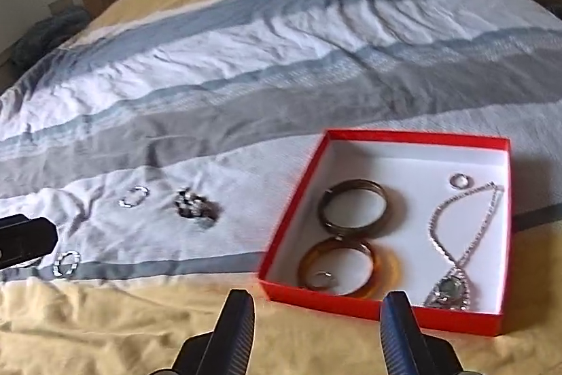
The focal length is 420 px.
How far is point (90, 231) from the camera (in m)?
0.498
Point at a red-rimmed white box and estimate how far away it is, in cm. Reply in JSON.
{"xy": [414, 168], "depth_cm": 45.1}
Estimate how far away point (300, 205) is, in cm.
42.0
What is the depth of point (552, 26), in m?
0.679
